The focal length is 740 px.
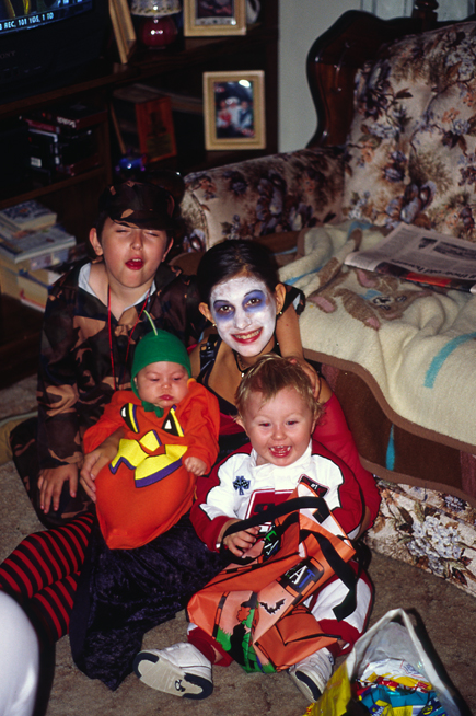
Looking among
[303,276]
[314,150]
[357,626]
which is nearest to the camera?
[357,626]

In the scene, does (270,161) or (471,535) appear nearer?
(471,535)

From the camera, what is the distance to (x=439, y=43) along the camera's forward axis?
7.45ft

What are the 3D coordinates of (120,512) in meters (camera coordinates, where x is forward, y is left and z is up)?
(1.65, 0.26, -0.34)

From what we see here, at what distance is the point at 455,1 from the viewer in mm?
2739

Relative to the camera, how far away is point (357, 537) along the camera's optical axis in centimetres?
166

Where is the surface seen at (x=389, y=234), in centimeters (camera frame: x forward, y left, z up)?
(230, -47, 38)

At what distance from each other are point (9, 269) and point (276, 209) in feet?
3.81

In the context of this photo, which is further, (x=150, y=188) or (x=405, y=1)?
(x=405, y=1)

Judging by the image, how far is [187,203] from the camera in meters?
2.16

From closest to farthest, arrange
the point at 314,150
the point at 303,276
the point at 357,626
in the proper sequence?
the point at 357,626
the point at 303,276
the point at 314,150

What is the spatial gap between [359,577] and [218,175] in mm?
1211

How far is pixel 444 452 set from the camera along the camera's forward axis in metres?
1.69

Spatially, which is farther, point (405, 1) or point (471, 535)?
point (405, 1)

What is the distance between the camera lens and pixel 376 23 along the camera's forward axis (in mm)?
2496

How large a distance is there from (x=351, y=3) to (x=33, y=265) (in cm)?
170

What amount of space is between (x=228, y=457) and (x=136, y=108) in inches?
69.4

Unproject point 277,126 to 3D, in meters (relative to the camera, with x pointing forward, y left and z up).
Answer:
(3.41, -0.18, 1.07)

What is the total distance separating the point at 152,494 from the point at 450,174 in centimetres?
130

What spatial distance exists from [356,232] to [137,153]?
112 cm

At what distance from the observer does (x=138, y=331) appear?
183 centimetres

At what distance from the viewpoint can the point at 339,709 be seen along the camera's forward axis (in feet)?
4.50

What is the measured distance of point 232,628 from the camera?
1527 millimetres
